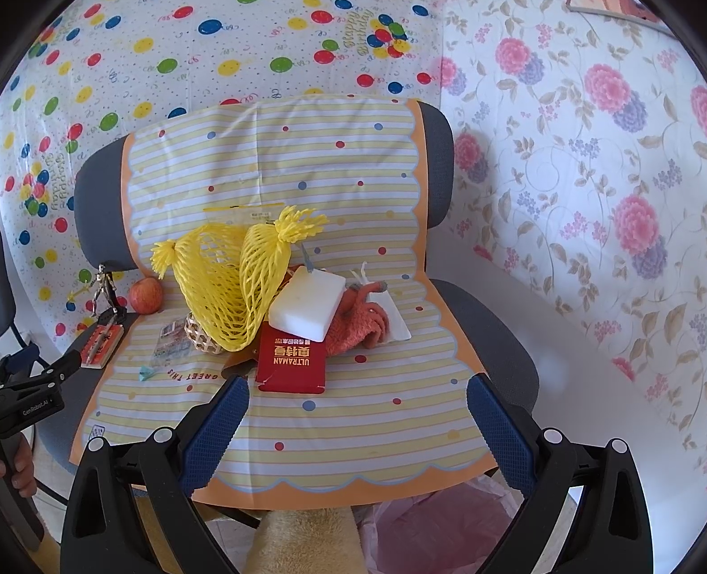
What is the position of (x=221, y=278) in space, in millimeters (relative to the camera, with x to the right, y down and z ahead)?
(-156, -11, 300)

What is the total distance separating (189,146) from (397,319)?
0.458 meters

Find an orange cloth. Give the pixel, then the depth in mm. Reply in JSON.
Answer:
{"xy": [358, 327], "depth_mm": 340}

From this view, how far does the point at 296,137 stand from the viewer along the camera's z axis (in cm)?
41.1

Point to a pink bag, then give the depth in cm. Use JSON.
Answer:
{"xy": [426, 529], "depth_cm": 35.3}

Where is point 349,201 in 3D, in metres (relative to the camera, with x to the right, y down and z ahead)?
(-0.006, -0.149, 0.468)

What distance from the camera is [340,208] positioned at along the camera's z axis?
1.537ft

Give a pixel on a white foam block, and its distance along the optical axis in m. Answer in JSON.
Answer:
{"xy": [308, 308], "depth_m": 0.314}

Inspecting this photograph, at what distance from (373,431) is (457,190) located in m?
0.714

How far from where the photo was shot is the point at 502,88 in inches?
18.64

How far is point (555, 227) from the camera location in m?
0.479

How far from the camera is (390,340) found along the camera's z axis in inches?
15.09

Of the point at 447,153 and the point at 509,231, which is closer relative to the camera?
the point at 447,153

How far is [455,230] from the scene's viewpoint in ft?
2.629

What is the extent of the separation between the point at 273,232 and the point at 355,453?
0.832 ft

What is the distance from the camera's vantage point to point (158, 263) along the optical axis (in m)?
0.255

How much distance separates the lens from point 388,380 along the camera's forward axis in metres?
0.324

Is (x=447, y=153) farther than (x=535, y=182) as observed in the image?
No

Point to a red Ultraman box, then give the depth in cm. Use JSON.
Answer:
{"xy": [292, 363], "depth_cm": 30.4}

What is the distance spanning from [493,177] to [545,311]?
0.362 metres

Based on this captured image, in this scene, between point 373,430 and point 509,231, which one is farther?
point 509,231
